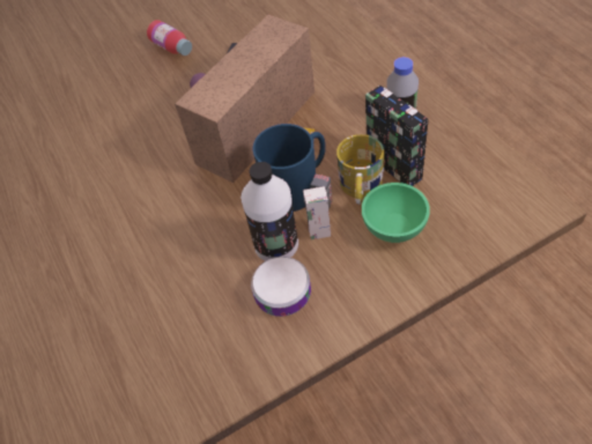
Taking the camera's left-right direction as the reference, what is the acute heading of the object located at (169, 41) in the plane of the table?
~42°
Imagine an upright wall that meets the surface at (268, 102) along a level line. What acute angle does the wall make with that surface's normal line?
~90°
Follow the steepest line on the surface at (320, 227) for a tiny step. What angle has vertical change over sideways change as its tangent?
~90°
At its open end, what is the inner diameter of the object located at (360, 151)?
~6.7 centimetres
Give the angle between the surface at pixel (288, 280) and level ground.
~0°
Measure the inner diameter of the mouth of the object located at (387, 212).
~9.2 centimetres
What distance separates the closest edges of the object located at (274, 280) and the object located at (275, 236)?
~1.0 centimetres
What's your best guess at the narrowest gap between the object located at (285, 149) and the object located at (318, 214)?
~3.2 centimetres
